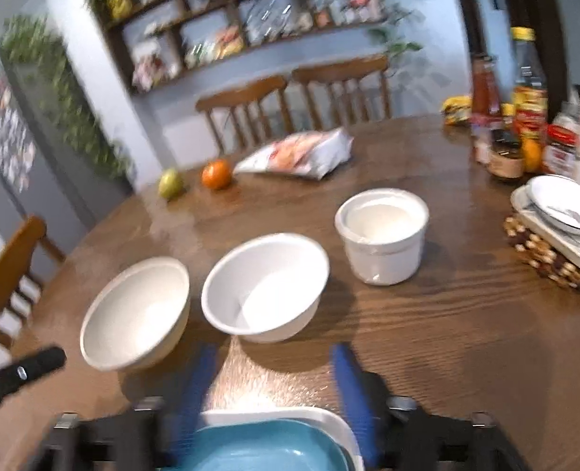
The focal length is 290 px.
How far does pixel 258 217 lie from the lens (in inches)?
16.78

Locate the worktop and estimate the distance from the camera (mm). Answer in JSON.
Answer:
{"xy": [465, 351], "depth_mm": 186}

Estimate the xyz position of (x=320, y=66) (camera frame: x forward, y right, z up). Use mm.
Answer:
(1096, 138, 730)

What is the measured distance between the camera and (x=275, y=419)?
0.15m

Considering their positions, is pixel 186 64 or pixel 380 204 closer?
pixel 380 204

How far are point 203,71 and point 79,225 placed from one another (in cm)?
97.1

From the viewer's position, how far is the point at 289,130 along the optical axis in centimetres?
125.9

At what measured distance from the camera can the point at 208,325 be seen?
28.2 centimetres

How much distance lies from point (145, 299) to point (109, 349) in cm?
7.4

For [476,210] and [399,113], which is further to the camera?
[399,113]

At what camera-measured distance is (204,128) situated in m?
1.45

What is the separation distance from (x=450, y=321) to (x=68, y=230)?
1550 millimetres

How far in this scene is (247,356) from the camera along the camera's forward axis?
24.0 cm

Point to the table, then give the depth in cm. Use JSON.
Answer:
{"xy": [489, 351], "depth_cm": 17.9}

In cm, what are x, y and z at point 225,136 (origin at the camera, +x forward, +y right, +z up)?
(141.3, -32.1, 51.6)

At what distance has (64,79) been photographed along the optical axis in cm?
95.6

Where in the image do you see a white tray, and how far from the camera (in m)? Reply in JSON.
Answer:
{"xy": [338, 426], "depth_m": 0.150}

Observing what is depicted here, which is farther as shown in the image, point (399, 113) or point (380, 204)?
point (399, 113)

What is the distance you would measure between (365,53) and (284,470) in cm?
152.5

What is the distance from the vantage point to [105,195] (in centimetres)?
127.6
